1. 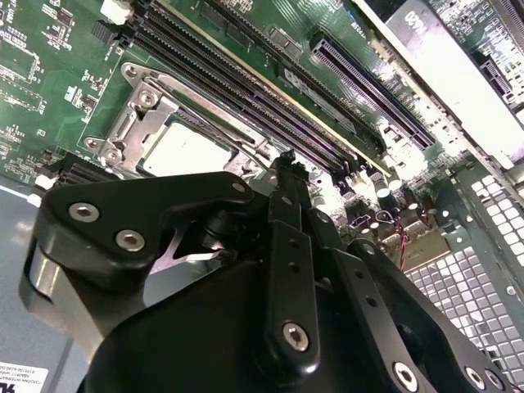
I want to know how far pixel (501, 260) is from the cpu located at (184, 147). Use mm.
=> The distance is about 188 mm.
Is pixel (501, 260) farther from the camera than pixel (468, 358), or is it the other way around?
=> I'd go with pixel (501, 260).
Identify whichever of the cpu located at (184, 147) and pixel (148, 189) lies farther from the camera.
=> Probably the cpu located at (184, 147).
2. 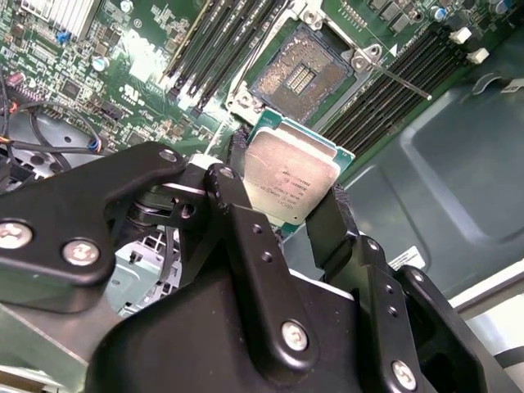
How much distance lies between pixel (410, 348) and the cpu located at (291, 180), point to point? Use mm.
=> I'd say 85 mm.
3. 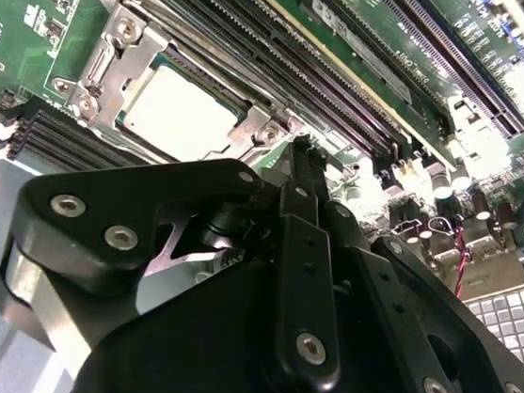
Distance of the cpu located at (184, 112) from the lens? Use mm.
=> The depth is 159 mm.
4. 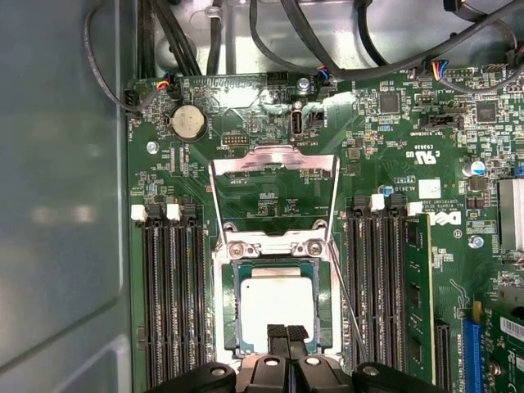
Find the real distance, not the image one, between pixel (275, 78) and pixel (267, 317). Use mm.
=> About 143 mm.
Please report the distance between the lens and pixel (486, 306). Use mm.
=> Depth: 178 mm.
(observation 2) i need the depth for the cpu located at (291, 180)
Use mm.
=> It's roughly 147 mm from the lens.
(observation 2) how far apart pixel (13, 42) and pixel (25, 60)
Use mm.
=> I get 12 mm.
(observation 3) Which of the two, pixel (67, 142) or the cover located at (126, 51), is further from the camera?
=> It's pixel (67, 142).
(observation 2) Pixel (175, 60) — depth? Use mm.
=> 229 mm or so.
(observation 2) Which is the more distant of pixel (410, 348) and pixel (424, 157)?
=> Looks like pixel (424, 157).
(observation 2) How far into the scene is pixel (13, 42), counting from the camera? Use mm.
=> The camera is 224 mm from pixel (13, 42).
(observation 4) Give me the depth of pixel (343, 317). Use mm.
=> The camera is 194 mm from pixel (343, 317).
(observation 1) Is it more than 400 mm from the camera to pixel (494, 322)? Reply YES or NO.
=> NO.
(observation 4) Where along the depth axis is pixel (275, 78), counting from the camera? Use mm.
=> The camera is 196 mm from pixel (275, 78).
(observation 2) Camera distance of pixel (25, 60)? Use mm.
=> I'd estimate 232 mm.
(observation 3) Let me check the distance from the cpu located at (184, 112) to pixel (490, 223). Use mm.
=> Roughly 156 mm in a straight line.
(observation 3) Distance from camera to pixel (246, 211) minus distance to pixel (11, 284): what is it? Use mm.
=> Looks like 30 mm.
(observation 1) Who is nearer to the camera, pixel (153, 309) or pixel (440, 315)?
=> Should be pixel (153, 309).
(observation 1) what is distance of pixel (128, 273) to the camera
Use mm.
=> Roughly 68 mm.
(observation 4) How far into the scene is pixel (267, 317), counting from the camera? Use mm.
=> 189 mm from the camera.
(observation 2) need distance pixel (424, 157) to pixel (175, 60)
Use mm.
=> Roughly 191 mm.
